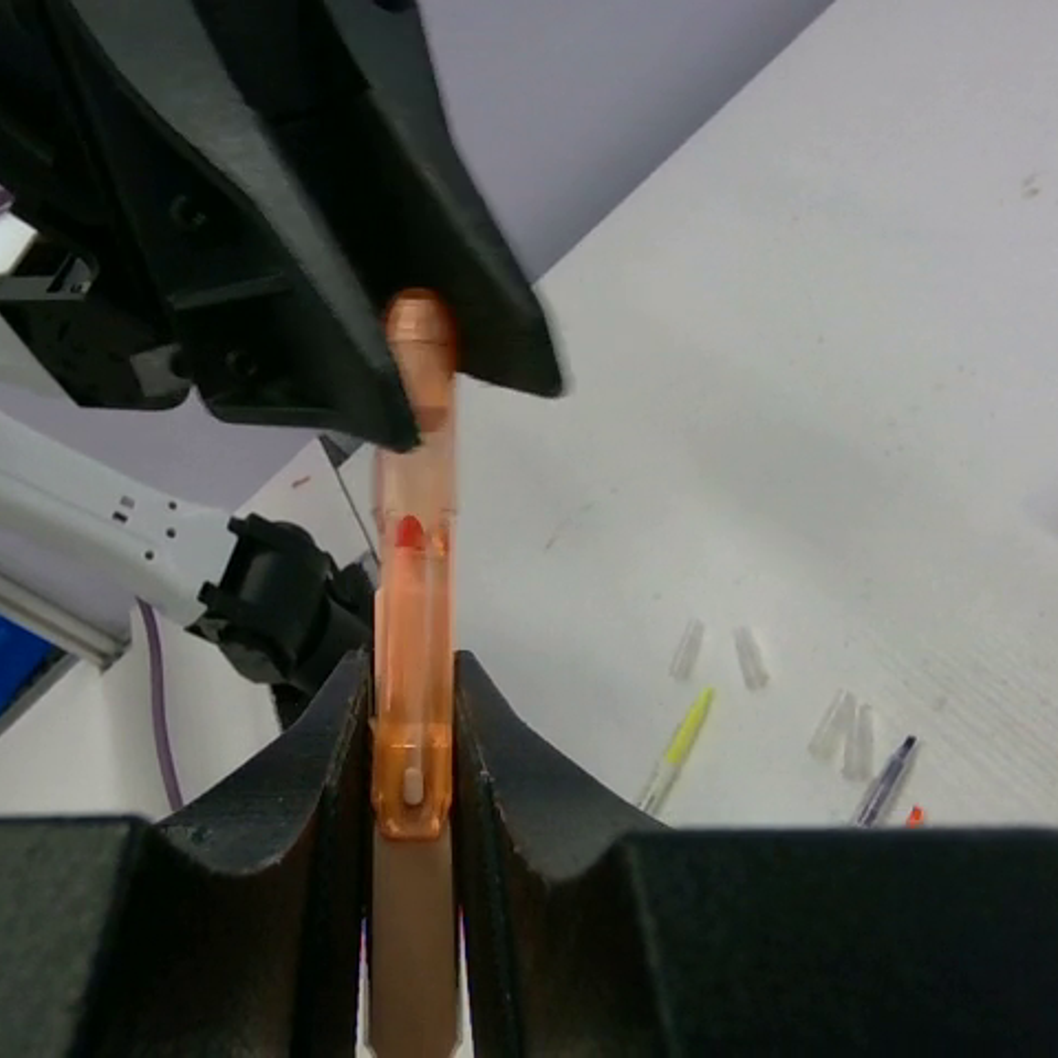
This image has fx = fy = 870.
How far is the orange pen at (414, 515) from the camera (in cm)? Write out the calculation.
True size: about 7.9 cm
Opposite edges: (412, 838), (417, 292)
Apparent size = sqrt((417 - 412)^2 + (838 - 292)^2) = 546 px
Depth = focal length * true size / apparent size = 870 * 7.9 / 546 = 12.6 cm
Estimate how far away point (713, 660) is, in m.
0.454
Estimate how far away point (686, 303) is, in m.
0.618
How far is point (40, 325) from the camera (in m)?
0.290
